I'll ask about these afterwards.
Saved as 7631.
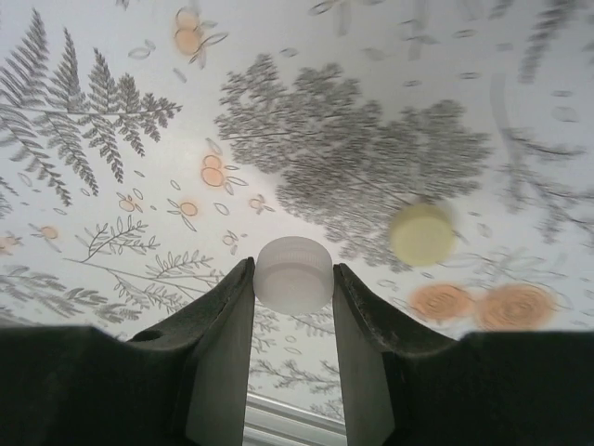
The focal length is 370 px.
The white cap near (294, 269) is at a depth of 13.2 cm.
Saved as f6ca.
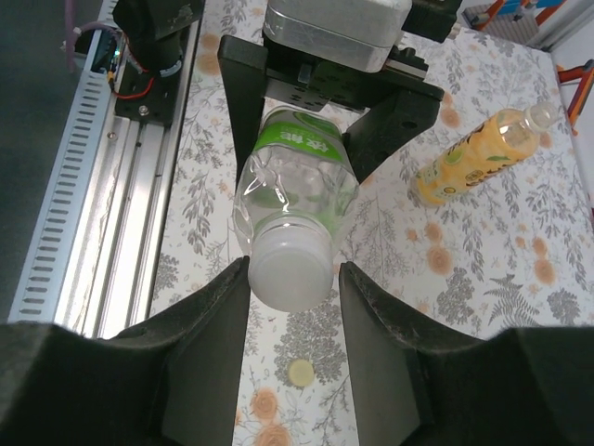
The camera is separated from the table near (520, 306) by 54.2 cm.
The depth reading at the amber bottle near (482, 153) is 42.0 cm.
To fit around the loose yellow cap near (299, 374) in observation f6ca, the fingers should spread 3.0 cm.
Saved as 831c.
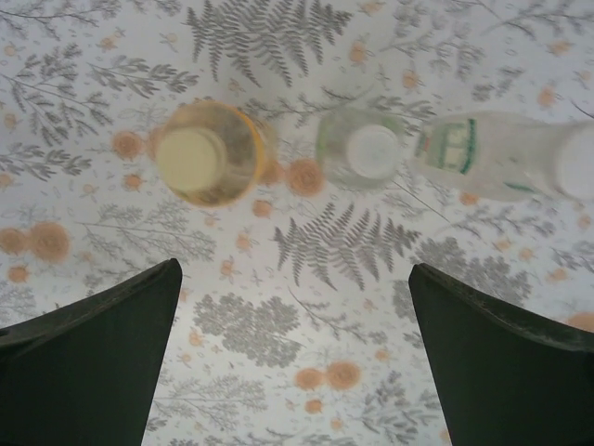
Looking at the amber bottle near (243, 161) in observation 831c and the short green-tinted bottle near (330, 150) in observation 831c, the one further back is the short green-tinted bottle.
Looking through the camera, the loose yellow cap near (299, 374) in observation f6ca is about 42.5 cm away.
